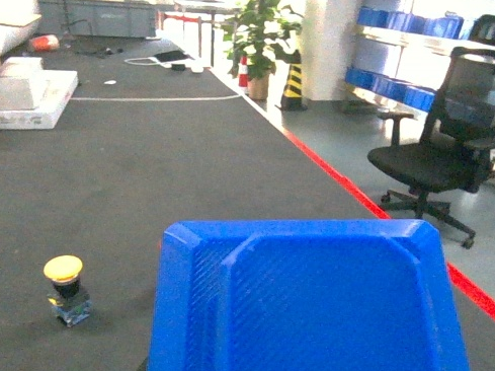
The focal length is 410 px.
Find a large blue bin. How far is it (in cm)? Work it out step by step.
Pixel: (307, 328)
Edge pixels: (150, 350), (464, 350)
Size in pixels = 464 - 150 = 314 px
True size ≈ 4.9 cm
Distance = focal length · true size / size in pixels = 410 · 4.9 / 314 = 6.4 cm
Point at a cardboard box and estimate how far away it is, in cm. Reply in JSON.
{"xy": [62, 80], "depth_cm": 135.3}
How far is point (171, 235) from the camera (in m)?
0.07
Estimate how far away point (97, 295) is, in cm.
53.4
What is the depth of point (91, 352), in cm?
45.6
